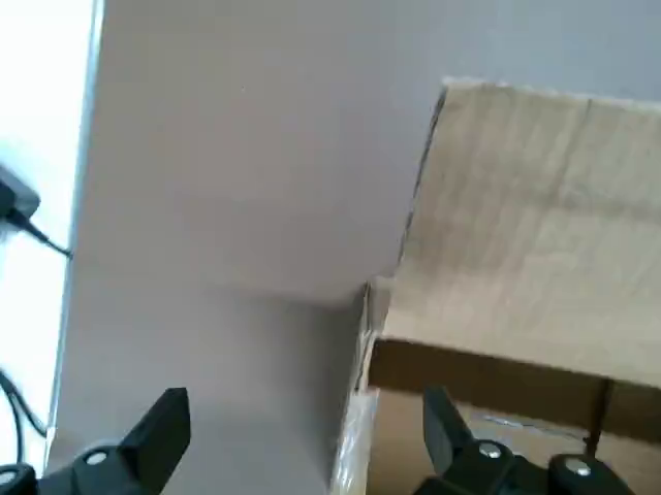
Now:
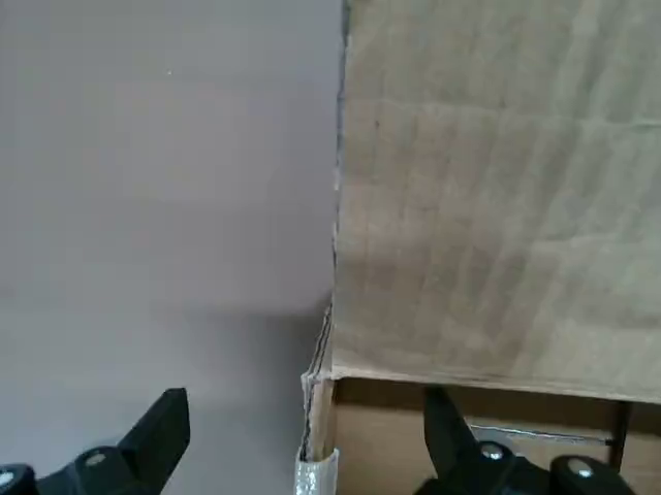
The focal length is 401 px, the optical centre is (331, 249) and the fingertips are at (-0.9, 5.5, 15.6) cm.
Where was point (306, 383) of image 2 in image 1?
[364, 339]
